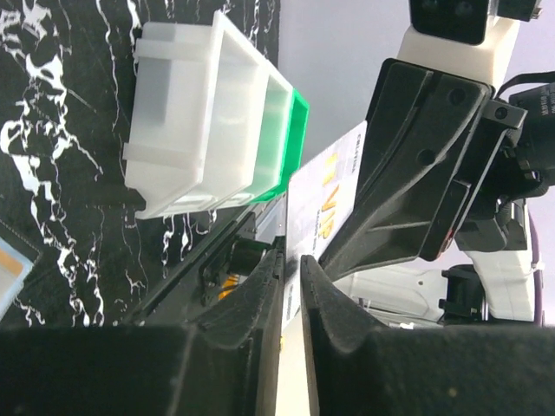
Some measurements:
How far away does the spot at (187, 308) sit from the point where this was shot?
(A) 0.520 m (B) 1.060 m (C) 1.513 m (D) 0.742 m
(A)

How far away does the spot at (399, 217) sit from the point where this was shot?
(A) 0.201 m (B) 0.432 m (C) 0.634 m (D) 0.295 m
(A)

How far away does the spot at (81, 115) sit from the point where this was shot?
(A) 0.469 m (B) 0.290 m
(B)

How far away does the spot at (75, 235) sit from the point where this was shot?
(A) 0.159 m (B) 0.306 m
(B)

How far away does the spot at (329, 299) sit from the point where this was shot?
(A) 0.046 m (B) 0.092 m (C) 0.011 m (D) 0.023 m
(B)

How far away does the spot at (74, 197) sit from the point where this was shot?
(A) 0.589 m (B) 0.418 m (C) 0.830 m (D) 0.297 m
(D)

